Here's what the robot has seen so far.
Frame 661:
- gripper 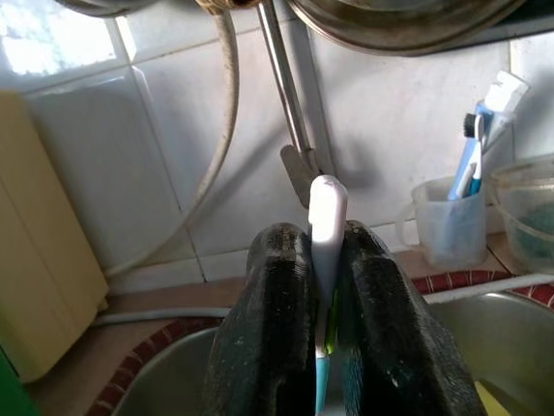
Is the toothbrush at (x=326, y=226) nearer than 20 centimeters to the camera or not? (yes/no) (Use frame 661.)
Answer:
yes
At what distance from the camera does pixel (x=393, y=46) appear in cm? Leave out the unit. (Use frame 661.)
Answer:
35.0
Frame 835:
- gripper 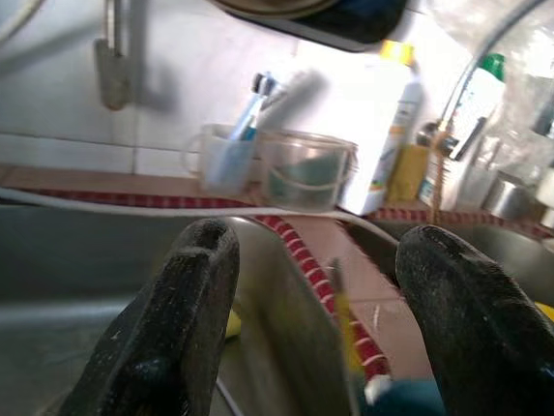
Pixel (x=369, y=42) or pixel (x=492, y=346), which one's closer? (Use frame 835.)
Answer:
pixel (x=492, y=346)
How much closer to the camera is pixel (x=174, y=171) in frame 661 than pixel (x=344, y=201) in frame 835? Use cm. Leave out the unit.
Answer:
8.7
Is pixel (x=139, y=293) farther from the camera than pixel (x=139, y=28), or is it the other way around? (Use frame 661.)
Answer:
pixel (x=139, y=293)
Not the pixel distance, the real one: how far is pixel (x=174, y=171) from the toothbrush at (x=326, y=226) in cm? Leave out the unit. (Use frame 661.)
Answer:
39.4
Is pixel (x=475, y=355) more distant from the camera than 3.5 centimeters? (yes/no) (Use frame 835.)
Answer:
yes
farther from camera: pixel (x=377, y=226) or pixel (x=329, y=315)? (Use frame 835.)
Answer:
pixel (x=377, y=226)
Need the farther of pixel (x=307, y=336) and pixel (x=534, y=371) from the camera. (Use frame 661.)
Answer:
pixel (x=534, y=371)
